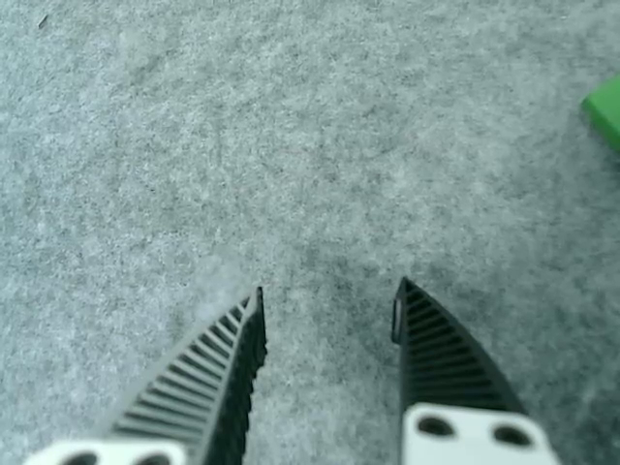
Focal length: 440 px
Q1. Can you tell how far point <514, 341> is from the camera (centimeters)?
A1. 12.6 cm

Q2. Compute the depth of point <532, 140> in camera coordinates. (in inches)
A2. 5.5 in

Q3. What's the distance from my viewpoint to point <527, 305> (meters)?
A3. 0.127 m

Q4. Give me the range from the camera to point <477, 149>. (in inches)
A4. 5.6 in

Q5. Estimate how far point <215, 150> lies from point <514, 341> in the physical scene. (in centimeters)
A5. 11.8 cm

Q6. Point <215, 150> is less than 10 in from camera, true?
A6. yes

